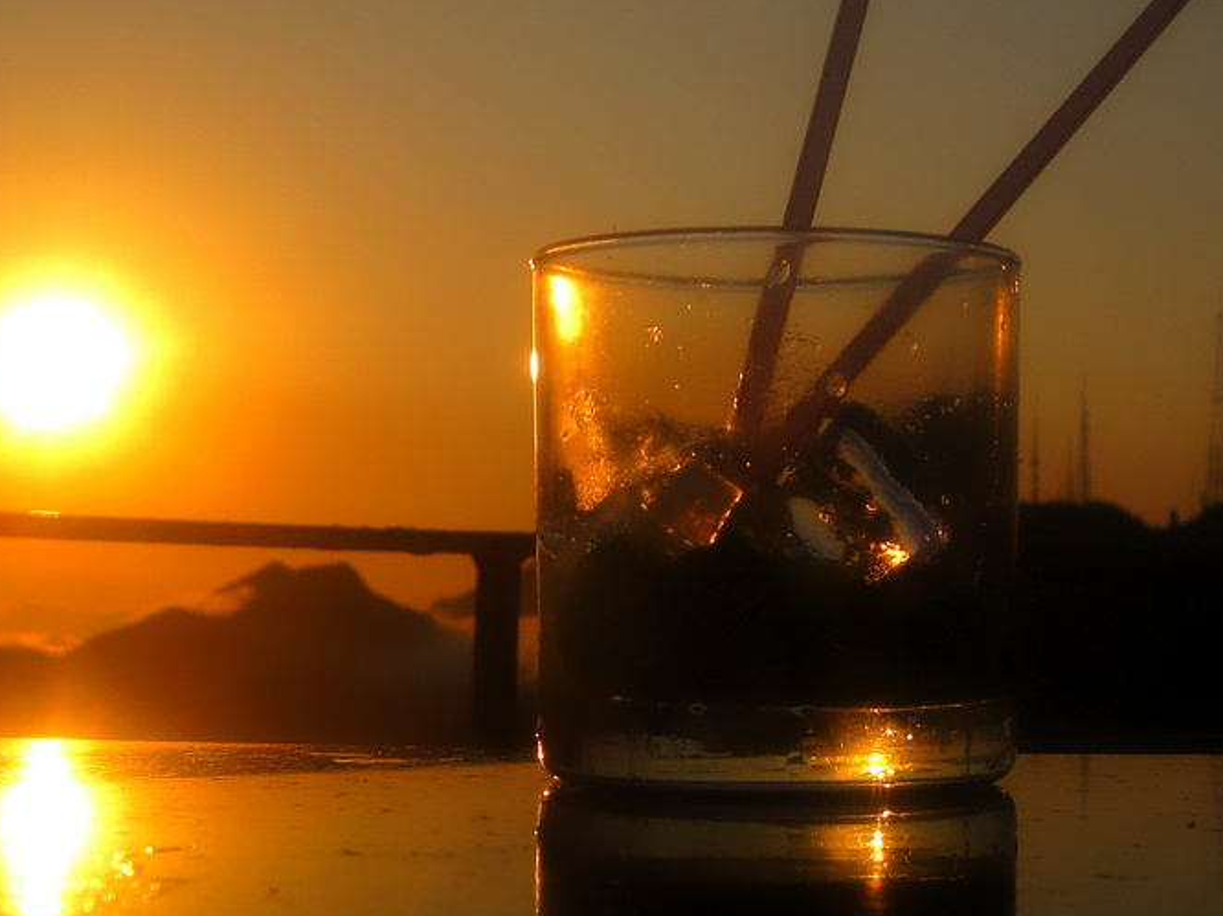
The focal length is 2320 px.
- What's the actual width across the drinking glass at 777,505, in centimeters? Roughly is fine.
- 8 cm
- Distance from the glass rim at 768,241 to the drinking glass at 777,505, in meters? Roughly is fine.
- 0.04 m
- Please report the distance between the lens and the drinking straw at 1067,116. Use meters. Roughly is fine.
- 0.40 m
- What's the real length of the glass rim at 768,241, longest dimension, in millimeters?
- 81 mm
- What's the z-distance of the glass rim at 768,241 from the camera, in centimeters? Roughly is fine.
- 39 cm
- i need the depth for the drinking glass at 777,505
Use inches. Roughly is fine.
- 15 in
